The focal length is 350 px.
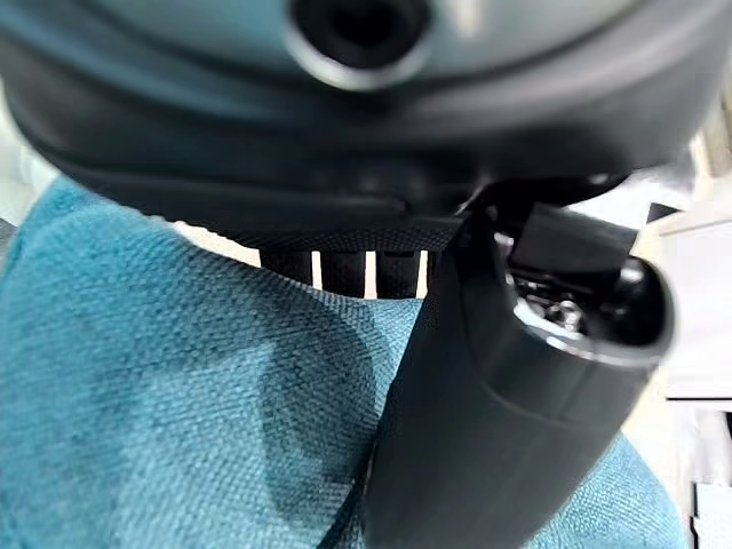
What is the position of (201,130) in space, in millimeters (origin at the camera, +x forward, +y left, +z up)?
(48, 25, 22)

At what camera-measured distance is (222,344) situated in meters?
0.081

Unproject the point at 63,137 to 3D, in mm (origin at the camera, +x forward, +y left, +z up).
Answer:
(50, 46, 22)

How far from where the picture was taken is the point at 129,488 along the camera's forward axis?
0.075 m

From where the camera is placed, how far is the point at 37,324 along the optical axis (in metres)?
0.073

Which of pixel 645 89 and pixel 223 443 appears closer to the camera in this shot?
pixel 645 89

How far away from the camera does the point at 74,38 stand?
39 mm

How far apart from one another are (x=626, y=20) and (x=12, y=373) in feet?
0.396

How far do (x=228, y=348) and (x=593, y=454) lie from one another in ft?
0.258

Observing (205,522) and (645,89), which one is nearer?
(645,89)

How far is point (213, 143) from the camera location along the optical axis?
5.0 centimetres

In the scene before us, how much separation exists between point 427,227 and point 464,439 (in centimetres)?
4.4

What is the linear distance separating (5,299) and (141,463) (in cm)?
4.8

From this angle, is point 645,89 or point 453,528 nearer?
point 645,89

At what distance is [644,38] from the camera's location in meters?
0.040

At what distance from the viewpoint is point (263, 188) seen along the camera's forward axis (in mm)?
58

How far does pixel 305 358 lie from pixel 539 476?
0.055m

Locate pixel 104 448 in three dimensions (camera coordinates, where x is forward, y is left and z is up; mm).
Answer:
(76, 61, -35)

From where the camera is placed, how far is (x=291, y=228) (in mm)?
72

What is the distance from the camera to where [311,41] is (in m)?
0.040
